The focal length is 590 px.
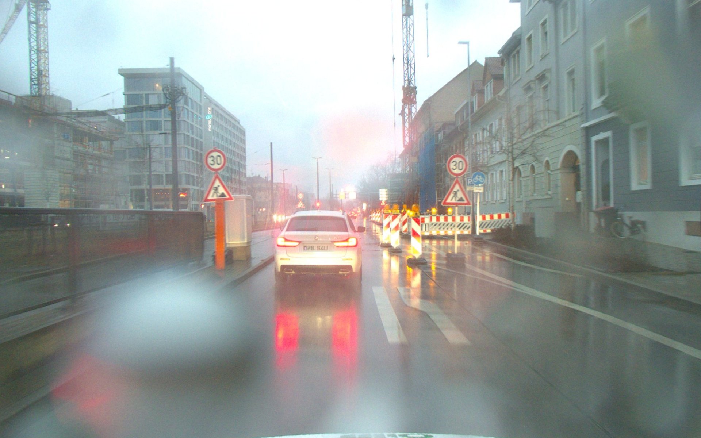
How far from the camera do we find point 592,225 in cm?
2581

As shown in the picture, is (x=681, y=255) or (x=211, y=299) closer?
(x=211, y=299)

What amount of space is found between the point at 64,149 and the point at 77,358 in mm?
30882

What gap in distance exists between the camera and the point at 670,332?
25.6 feet

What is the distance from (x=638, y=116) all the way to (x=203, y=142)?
51.2 feet

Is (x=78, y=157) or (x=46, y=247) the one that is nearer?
(x=46, y=247)

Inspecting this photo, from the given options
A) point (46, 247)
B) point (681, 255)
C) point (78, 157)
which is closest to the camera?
point (46, 247)

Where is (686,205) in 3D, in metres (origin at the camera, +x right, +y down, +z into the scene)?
(10.37, -0.29, 18.50)

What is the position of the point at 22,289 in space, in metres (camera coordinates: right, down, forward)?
(-2.94, 0.62, 5.19)

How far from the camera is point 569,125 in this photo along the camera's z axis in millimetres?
28443

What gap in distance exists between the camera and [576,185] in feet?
97.4

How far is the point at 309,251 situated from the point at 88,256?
513 cm

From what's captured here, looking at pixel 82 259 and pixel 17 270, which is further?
pixel 82 259

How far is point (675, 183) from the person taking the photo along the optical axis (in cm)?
1908

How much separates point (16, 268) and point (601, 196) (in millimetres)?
24372

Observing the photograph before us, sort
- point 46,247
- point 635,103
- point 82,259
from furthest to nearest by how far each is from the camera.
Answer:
point 635,103, point 82,259, point 46,247

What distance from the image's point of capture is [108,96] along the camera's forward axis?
1473 cm

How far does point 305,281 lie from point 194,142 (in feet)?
20.8

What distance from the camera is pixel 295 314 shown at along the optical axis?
11.0 metres

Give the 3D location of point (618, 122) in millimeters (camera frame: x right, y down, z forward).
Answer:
(10304, -3468, 23181)

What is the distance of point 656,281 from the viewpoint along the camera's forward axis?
12.0 m

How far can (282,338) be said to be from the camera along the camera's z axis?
11.0 meters

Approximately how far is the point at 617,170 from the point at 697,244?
602 centimetres
